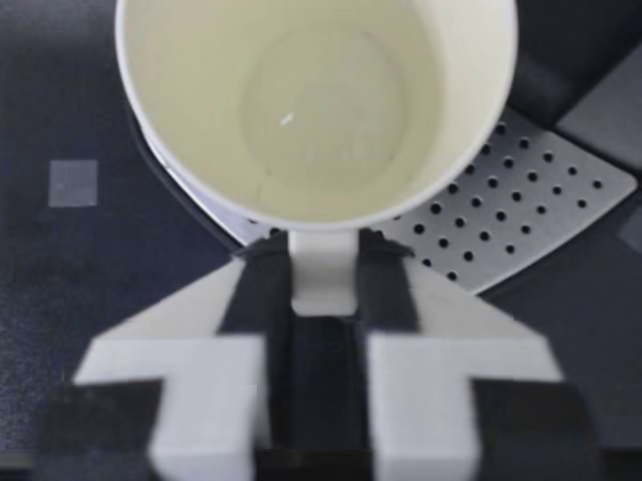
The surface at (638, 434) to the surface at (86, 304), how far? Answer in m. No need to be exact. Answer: 0.21 m
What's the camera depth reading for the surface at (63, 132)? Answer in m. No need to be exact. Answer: 0.26 m
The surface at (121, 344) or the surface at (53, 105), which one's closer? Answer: the surface at (121, 344)
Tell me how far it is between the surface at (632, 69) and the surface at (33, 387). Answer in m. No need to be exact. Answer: 0.23 m
